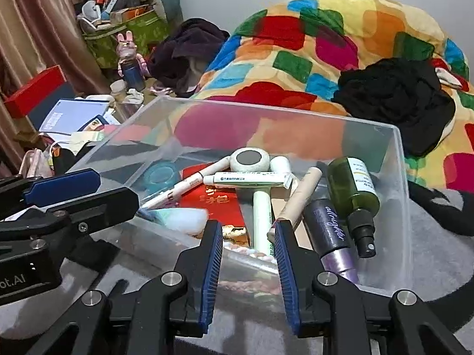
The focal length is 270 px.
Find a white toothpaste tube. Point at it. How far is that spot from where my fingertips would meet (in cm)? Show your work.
Where the fingertips would meet: at (247, 237), depth ~ 12.9 cm
White toothpaste tube: at (223, 178), depth ~ 24.5 cm
Ahead = object depth - fingertip depth = 24.5 - 12.9 = 11.6 cm
Right of the fingertips ~ -2.1 cm
Down from the fingertips ~ -2.3 cm
Straight-line distance = sqrt(ahead**2 + right**2 + down**2) = sqrt(11.6**2 + (-2.1)**2 + (-2.3)**2) = 12.0 cm
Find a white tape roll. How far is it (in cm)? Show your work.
Position in the image: (249, 159)
Edge pixels: (230, 160), (269, 160)
Span in pixels = 269 - 230 = 39 px
True span ~ 3.8 cm
Distance = focal length * true span / span in pixels = 270 * 3.8 / 39 = 26.3 cm
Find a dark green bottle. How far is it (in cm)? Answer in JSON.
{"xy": [353, 196], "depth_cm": 19.0}
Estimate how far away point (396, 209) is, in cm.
15.1
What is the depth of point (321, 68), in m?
0.671
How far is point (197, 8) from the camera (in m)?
1.597
